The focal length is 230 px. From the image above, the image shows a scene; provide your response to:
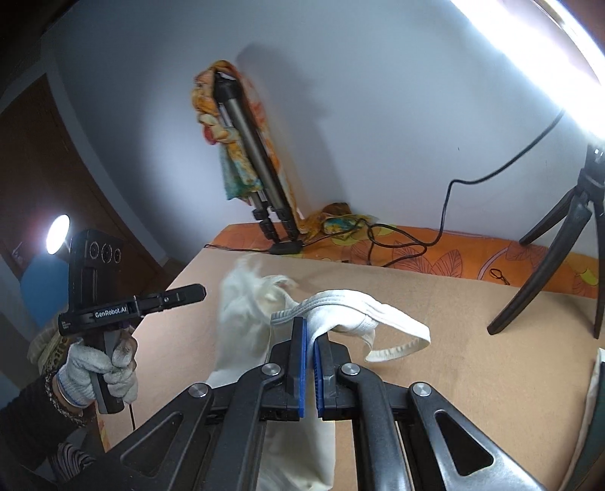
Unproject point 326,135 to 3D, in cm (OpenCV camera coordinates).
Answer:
(3.2, -18.2, 30.0)

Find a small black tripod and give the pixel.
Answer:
[541, 269]

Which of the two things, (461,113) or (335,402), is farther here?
(461,113)

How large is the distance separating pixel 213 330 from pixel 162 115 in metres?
0.509

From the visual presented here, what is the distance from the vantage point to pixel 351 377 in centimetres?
7.4

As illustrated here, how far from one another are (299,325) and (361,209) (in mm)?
305

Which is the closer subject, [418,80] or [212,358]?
[418,80]

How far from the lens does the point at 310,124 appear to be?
29.6 centimetres

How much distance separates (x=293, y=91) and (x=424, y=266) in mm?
301

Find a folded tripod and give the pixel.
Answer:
(257,147)

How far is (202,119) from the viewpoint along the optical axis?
26.0 centimetres

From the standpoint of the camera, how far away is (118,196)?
111.7 cm

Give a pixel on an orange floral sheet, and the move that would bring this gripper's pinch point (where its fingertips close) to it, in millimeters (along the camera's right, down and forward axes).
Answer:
[454,257], offset (206, -41, 144)

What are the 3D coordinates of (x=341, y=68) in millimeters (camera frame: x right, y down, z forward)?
(45, -234, 208)

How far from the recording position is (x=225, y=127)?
0.920 ft

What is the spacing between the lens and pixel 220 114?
0.270 m

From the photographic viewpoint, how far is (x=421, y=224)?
13.08 inches

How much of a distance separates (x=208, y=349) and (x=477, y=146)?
1.531 ft

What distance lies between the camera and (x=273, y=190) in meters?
0.360

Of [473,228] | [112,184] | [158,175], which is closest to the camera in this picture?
[473,228]
